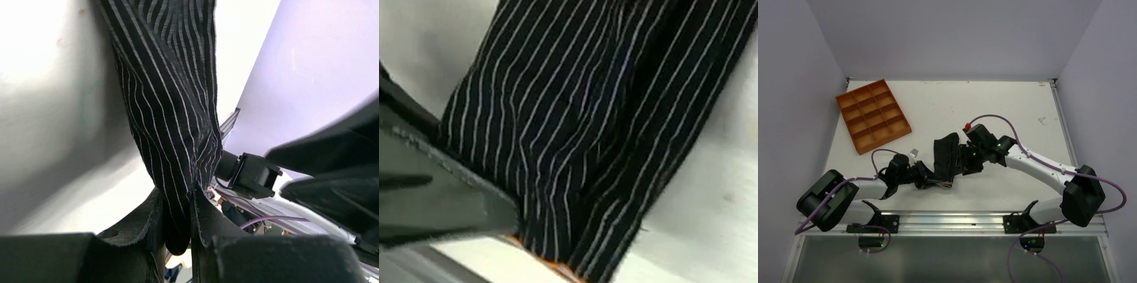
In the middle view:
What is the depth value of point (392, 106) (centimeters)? Close to 20.4 centimeters.
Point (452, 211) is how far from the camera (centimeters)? About 19.7 centimeters from the camera.
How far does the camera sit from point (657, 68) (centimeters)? It's 21.2 centimeters away.
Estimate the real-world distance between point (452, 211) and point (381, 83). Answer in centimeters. Approximately 5.3 centimeters.
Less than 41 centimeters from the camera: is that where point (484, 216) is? yes
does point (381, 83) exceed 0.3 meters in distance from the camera no
